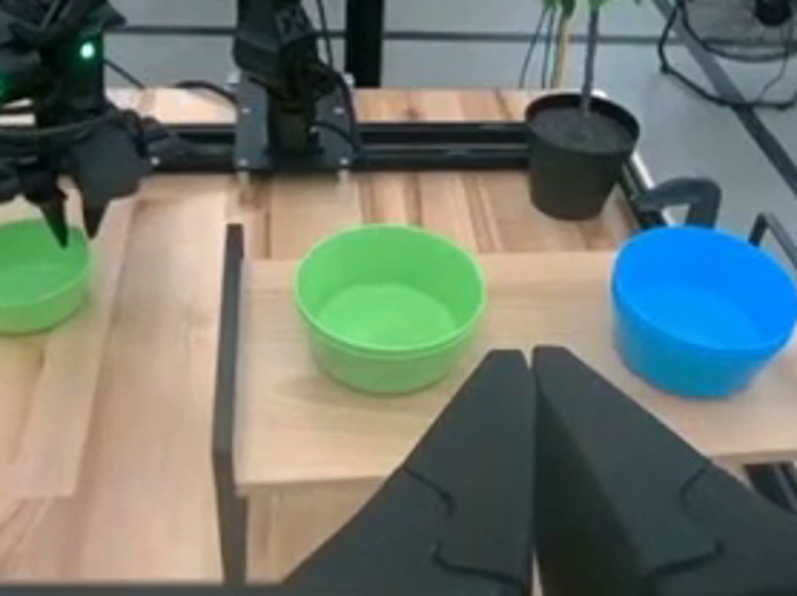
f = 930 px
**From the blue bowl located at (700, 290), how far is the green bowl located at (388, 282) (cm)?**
It comes to 21.2 centimetres.

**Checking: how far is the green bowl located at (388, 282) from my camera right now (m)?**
Around 0.632 metres.

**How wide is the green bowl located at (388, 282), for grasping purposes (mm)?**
Looks like 114 millimetres.

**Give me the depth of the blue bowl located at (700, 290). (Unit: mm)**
The camera is 631 millimetres from the blue bowl located at (700, 290).

